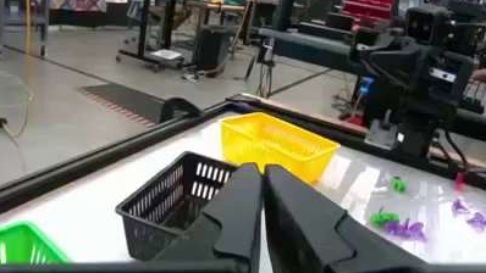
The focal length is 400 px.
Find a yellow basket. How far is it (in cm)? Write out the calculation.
Pixel: (257, 144)
Opposite edges: (221, 131), (329, 160)
Size in pixels = sqrt((329 - 221)**2 + (160 - 131)**2) = 112 px
Physical size ~ 15.9 cm
Distance = focal length * physical size / size in pixels = 400 * 15.9 / 112 = 56.8 cm
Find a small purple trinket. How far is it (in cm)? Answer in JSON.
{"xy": [476, 222], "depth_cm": 53.6}
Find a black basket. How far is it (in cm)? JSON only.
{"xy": [163, 207], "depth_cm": 40.8}
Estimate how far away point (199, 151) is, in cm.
60.9
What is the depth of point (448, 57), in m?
0.522
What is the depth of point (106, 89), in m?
3.606
